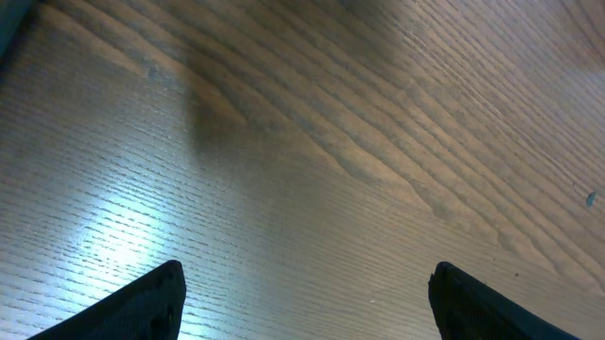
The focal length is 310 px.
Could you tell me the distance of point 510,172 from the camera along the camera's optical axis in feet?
0.87

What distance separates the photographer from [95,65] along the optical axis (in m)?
0.16

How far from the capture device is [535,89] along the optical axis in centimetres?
25.7

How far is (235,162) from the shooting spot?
0.631 feet

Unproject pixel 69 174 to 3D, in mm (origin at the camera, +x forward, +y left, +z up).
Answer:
(166, 128, -3)

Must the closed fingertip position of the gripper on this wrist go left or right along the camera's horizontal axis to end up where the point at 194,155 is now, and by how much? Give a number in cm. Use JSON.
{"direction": "left", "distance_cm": 6.5}

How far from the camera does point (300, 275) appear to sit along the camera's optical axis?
8.70 inches

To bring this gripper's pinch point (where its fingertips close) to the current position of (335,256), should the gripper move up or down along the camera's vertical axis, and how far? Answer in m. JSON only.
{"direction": "down", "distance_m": 0.030}

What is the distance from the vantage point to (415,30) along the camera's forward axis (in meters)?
0.21

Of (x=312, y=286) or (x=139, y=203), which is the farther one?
(x=312, y=286)

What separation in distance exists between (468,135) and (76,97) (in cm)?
26.6

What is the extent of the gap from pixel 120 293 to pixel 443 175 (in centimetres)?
23.3

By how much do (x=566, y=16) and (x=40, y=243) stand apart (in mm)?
410

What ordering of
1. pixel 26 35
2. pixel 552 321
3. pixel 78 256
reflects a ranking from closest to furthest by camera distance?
1. pixel 26 35
2. pixel 78 256
3. pixel 552 321

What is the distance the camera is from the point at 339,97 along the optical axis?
0.675ft

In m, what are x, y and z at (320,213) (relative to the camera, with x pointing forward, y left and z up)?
(0.217, -0.011, -0.031)

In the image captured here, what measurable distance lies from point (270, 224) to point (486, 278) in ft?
0.70

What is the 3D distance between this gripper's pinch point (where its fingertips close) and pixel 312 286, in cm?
14.1

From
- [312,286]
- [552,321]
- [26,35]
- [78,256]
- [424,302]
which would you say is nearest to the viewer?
[26,35]

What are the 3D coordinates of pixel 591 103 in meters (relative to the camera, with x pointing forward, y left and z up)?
(0.282, -0.265, 0.061)

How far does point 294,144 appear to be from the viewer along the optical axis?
0.20 meters

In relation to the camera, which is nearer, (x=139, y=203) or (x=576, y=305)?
(x=139, y=203)

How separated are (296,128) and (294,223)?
0.07 m

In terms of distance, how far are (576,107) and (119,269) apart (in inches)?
15.28

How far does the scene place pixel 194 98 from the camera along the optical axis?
178mm

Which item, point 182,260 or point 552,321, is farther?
point 552,321

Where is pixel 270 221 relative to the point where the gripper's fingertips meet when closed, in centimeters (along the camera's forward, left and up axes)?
(11.2, 2.2, -0.1)
